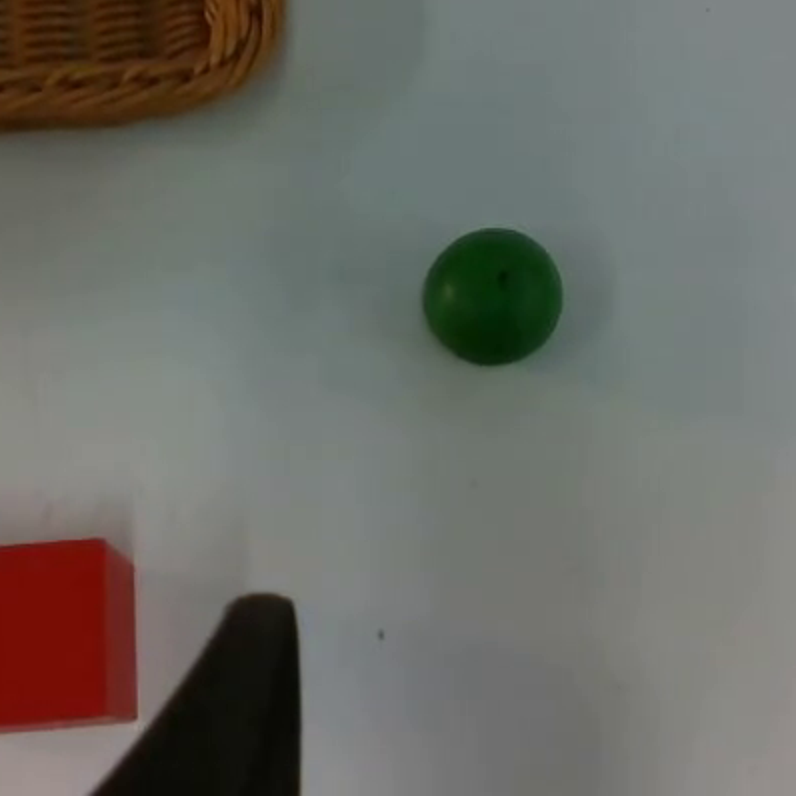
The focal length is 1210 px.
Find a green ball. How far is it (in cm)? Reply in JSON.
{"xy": [495, 297], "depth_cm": 37.8}
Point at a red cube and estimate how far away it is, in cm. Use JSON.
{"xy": [31, 633], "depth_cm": 33.0}
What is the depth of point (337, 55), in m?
0.45
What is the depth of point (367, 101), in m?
0.44
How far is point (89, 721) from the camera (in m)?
0.34
